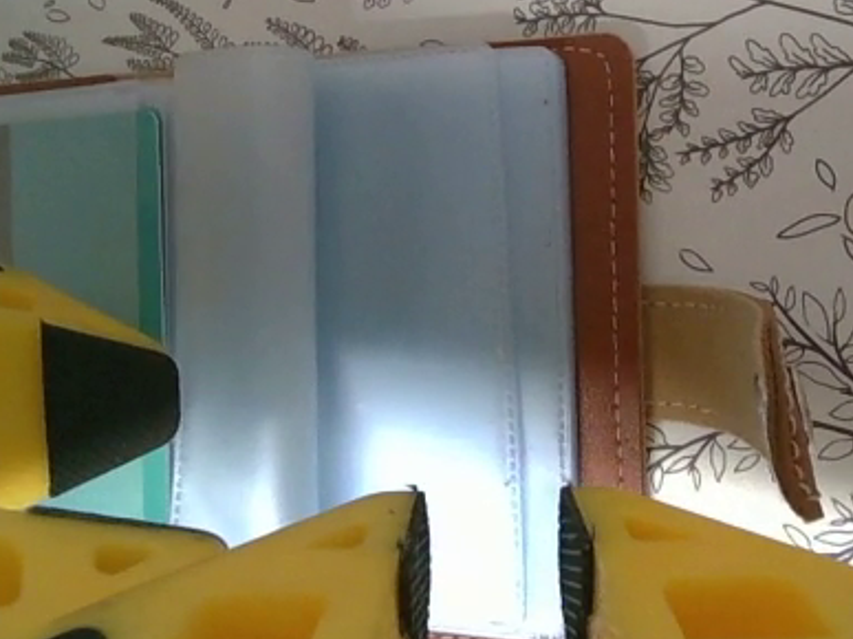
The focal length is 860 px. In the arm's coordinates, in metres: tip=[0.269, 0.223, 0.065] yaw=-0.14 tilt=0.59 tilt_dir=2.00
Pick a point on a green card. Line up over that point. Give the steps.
Green card: pixel (84, 225)
Going straight down, the gripper lands at: (587, 438)
Error right in the image ~ -0.096 m
Error up in the image ~ 0.035 m
Image right, in the arm's axes = (cos(yaw), sin(yaw)) = (cos(-0.14), sin(-0.14)) = (0.990, -0.140)
Image up, in the arm's axes = (-sin(yaw), cos(yaw)) = (0.140, 0.990)
Move = error right * image right + error up * image up = -0.096 * (0.990, -0.140) + 0.035 * (0.140, 0.990) = (-0.090, 0.048) m
Target = tip + move = (0.269, 0.223) + (-0.090, 0.048) = (0.179, 0.271) m
Distance to move = sqrt((-0.090)**2 + 0.048**2) = 0.102 m
Lined up before moving (within 0.02 m)? 0.102 >= 0.02, so no
